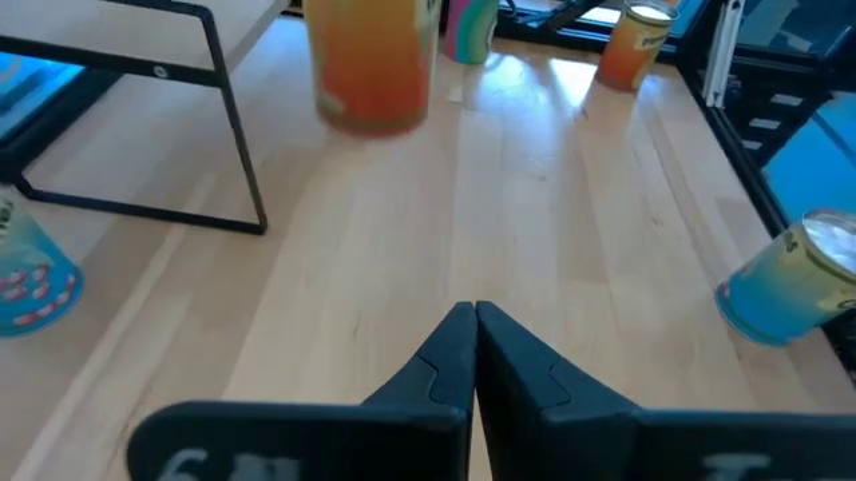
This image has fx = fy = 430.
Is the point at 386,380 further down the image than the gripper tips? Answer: Yes.
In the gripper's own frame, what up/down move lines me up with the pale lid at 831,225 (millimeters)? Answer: 35 millimeters down.
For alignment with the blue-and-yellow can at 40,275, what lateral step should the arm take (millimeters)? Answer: 263 millimeters to the left.
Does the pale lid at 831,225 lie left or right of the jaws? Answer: Right.
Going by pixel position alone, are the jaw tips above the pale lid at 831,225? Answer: No.
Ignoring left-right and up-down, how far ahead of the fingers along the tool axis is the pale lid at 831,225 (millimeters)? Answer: 197 millimeters.
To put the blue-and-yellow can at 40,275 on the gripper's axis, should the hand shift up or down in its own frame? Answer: Down.
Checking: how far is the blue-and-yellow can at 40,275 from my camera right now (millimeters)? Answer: 277 millimeters.
